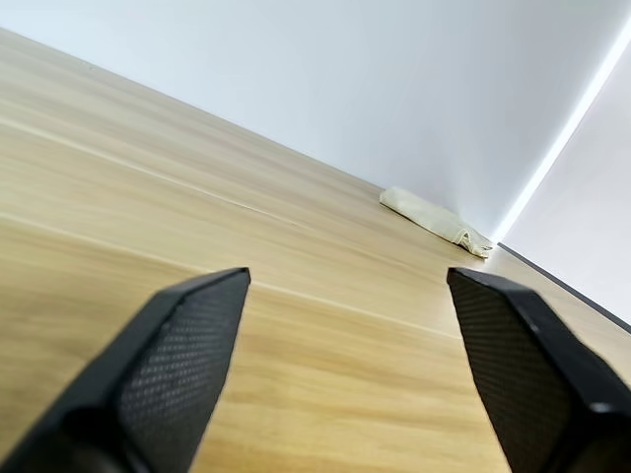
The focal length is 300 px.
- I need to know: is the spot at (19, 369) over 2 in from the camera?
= Yep.
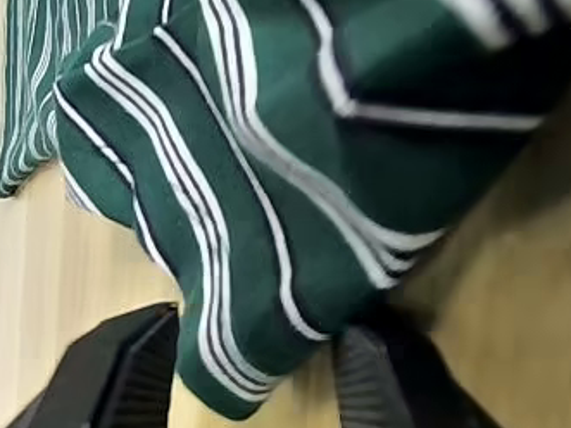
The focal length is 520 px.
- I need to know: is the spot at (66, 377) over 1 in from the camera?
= Yep.
